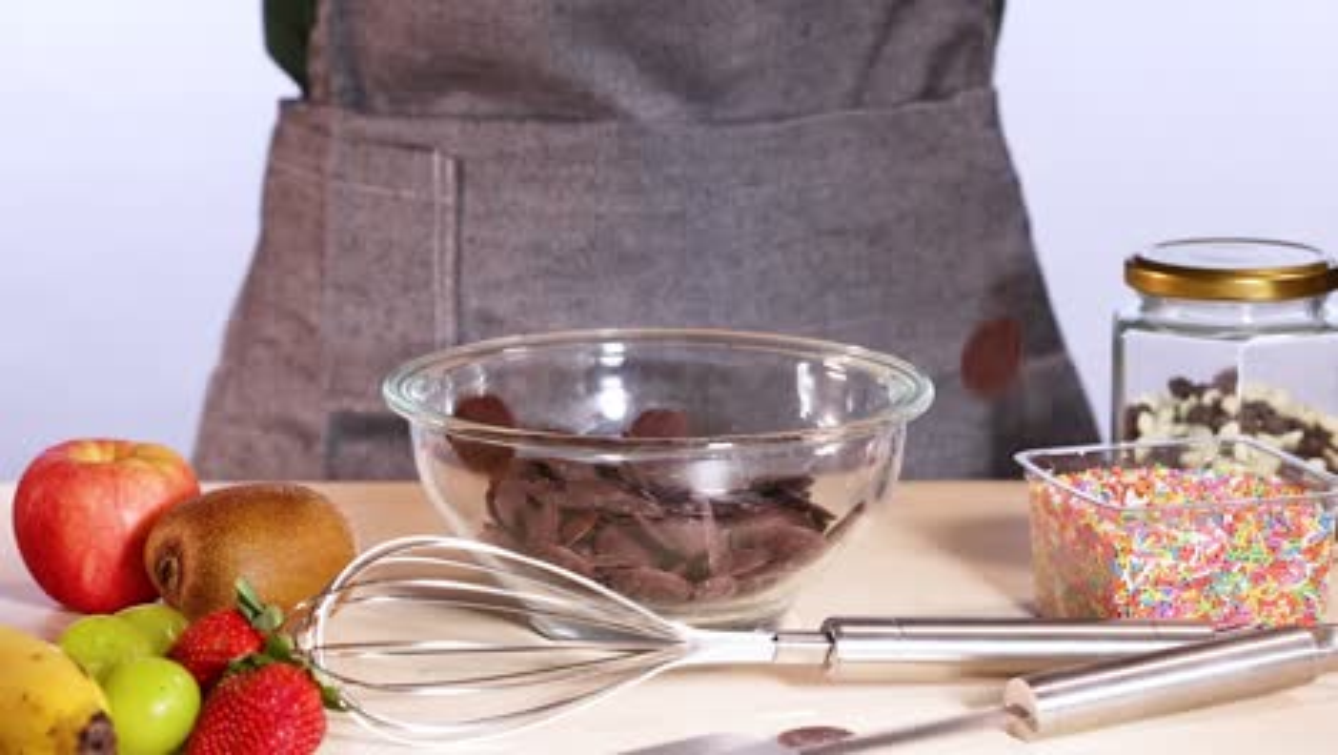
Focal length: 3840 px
The longest measurement of the kiwi fruit is around 0.07 m.
End to end, the whisk metal handle at (979,642) spans about 0.15 m.
Measured across, the red apple comes to 0.06 m.
The distance from the camera to the kiwi fruit is 1.32 m.
